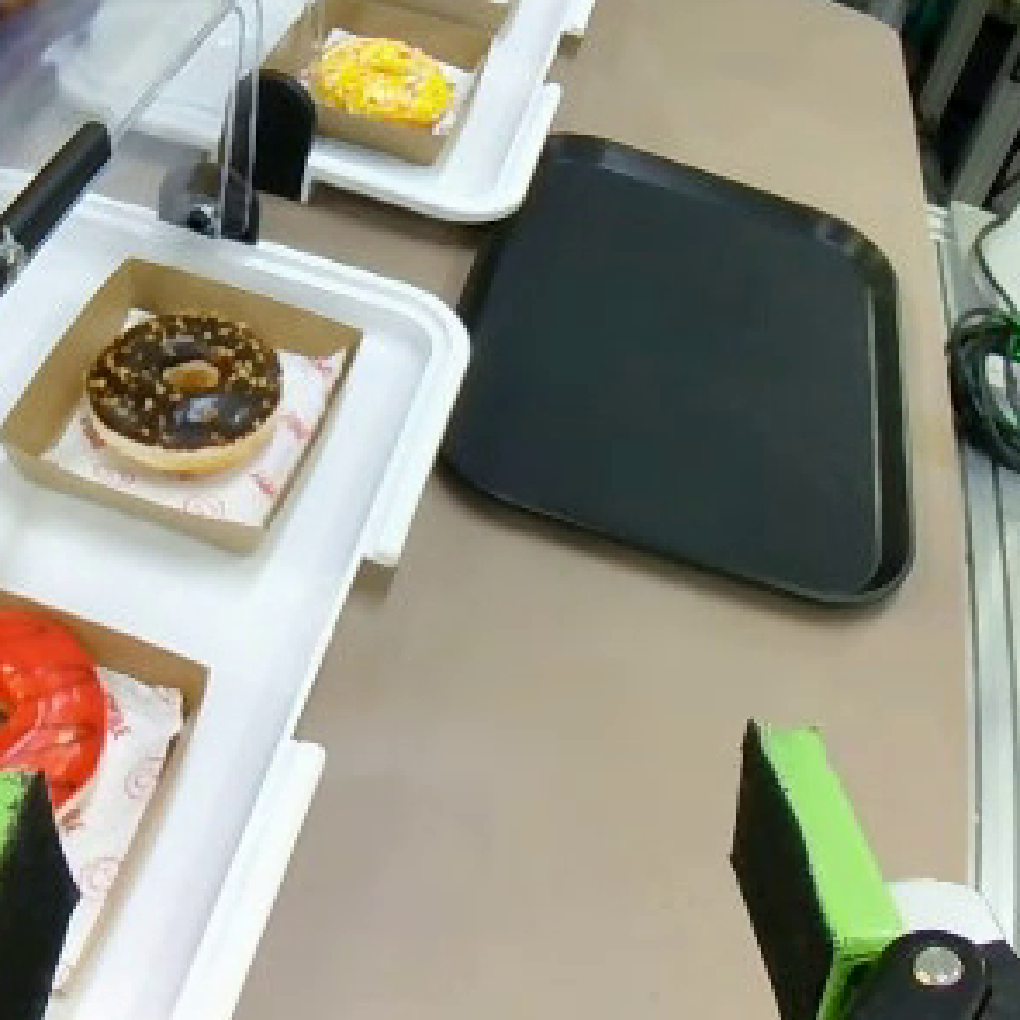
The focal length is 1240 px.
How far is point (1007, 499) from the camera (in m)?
0.86
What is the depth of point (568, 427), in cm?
64.6
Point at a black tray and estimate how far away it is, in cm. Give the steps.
Position in the image: (686, 385)
Endpoints: (464, 294), (902, 433)
Size in pixels = sqrt((902 - 464)**2 + (433 - 294)**2) = 460 px
Actual size ~ 26.9 cm
Distance from the camera = focal length * actual size / size in pixels = 1240 * 26.9 / 460 = 72.5 cm
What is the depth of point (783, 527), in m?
0.62
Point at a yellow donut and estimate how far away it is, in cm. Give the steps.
Position in the image: (385, 81)
Endpoints: (312, 67), (452, 91)
Size in pixels = sqrt((452 - 312)**2 + (91 - 67)**2) = 142 px
Actual size ~ 9.2 cm
Distance from the camera = focal length * actual size / size in pixels = 1240 * 9.2 / 142 = 80.3 cm
